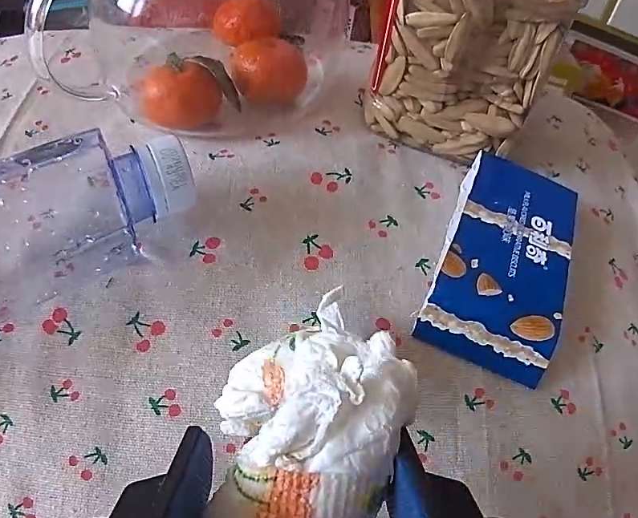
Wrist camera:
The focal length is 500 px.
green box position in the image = not in this picture
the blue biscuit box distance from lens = 0.193m
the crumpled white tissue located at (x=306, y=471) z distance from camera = 0.095m
